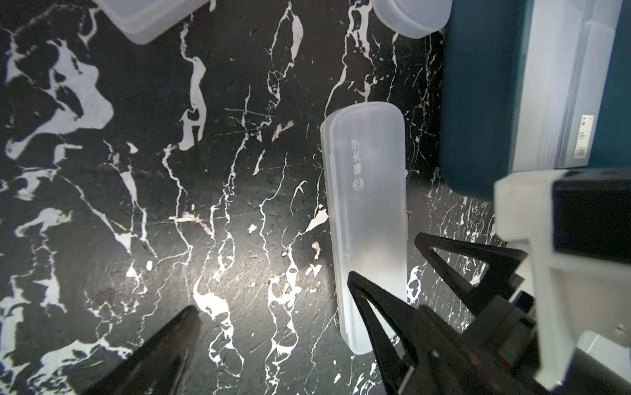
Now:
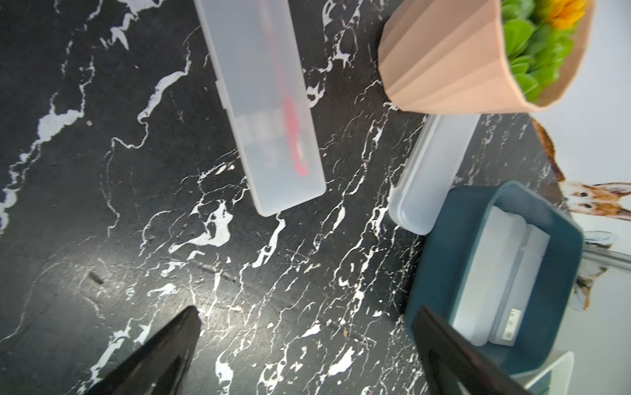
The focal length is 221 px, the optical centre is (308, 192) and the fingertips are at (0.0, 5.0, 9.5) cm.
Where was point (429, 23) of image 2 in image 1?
out of view
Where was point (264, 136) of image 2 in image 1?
out of view
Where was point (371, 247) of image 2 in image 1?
[365, 77]
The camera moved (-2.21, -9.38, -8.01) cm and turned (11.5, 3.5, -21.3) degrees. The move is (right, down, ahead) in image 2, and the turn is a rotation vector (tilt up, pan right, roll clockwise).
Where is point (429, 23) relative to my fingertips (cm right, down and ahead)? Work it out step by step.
Match in image 1: out of view, so can't triangulate
Depth: about 17.0 cm
Right of the camera: about 9.3 cm
Down from the camera: about -12.2 cm
From the fingertips = (right, down, depth) - fingertips = (9.3, -12.2, 17.0) - (0.0, 5.0, 9.5) = (9.3, -17.2, 7.5) cm
Between the fingers? no
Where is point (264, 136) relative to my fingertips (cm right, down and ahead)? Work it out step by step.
Match in image 1: out of view, so can't triangulate
Depth: about 18.1 cm
Right of the camera: about -3.6 cm
Down from the camera: about -4.3 cm
From the fingertips = (right, down, depth) - fingertips = (-3.6, -4.3, 18.1) - (0.0, 5.0, 9.5) = (-3.6, -9.3, 8.6) cm
Between the fingers? no
